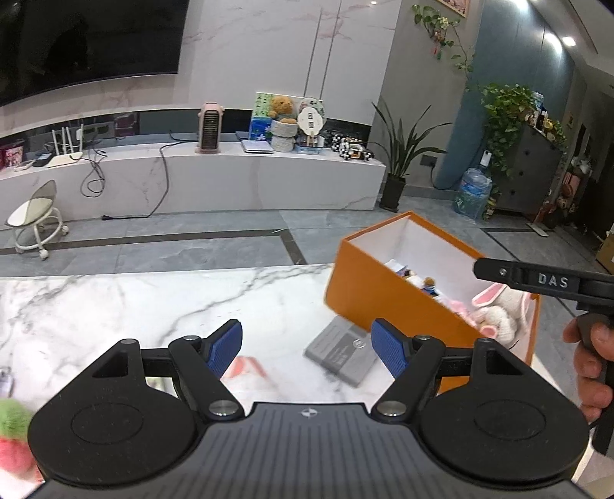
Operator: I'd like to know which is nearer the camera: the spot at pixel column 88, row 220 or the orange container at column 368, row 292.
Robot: orange container at column 368, row 292
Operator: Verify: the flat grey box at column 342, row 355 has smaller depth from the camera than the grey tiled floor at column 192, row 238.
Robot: Yes
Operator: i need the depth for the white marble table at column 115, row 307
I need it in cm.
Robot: 35
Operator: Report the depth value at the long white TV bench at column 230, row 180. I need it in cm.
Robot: 136
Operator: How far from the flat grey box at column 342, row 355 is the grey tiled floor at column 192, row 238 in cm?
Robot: 104
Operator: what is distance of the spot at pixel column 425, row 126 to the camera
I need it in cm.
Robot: 184
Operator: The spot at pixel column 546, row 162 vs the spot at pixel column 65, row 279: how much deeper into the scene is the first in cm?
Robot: 175
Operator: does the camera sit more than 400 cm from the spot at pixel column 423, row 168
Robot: No
